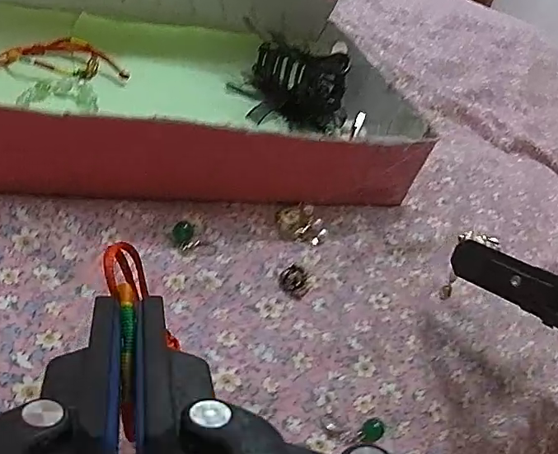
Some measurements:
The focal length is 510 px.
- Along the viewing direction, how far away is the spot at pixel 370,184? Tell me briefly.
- 0.291 metres.
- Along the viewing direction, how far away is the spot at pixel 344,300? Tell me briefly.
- 0.245 metres.
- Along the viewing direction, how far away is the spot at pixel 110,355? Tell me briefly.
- 0.091 metres.
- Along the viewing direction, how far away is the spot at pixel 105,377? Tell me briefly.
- 0.085 metres.
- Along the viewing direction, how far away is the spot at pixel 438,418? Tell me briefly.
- 0.217 metres.
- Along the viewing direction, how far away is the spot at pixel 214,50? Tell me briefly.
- 0.353 metres.
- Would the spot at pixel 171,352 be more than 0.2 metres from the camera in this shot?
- No
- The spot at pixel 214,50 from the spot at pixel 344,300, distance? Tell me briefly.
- Best guess: 0.210 metres.
